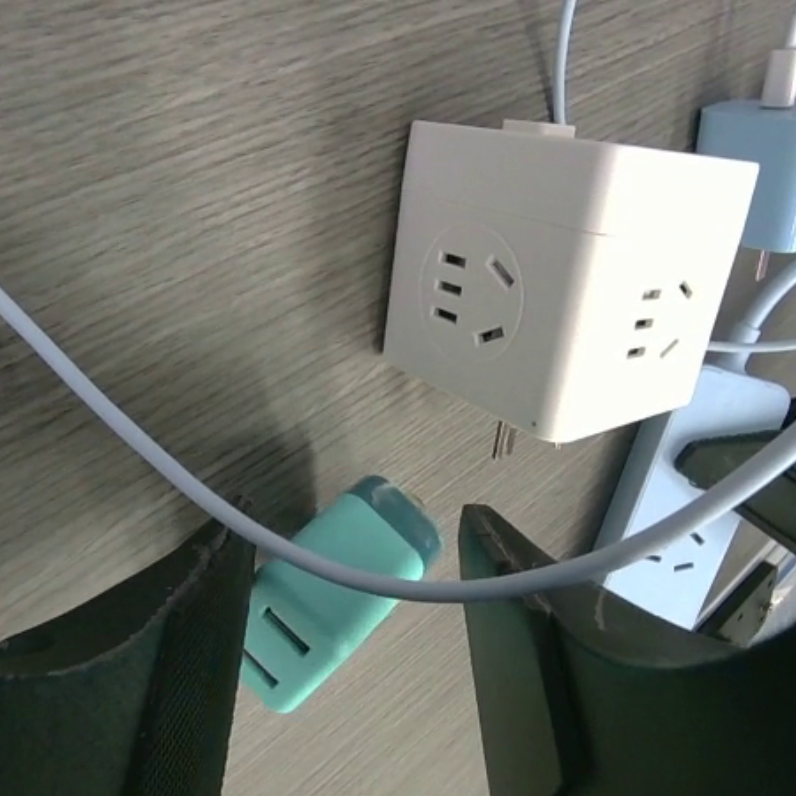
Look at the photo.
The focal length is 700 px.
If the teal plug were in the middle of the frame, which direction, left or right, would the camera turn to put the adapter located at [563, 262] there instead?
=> right
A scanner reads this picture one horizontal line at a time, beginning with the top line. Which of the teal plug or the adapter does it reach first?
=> the adapter
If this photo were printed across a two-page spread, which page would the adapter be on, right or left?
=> right
